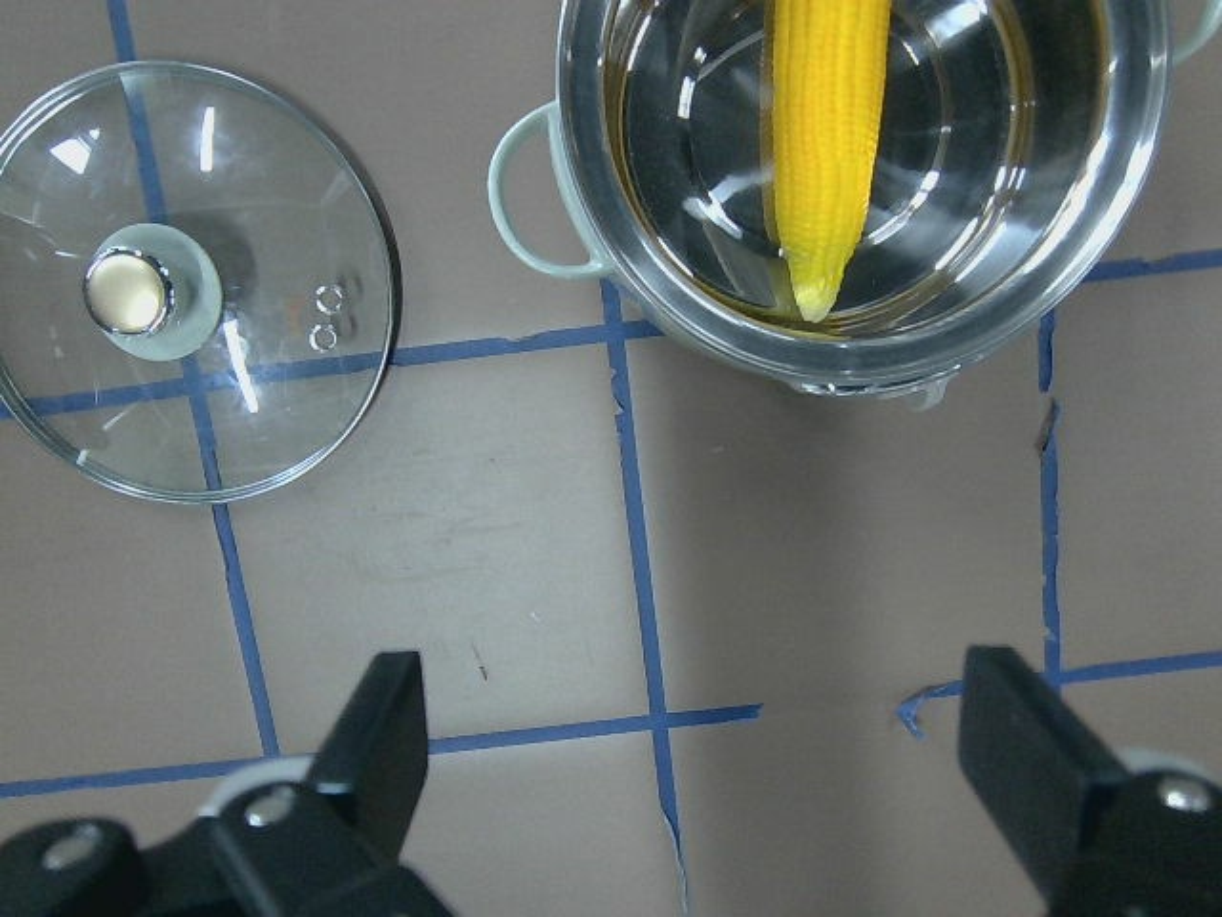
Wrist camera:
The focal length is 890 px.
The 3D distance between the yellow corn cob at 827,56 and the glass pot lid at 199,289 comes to 328 mm.
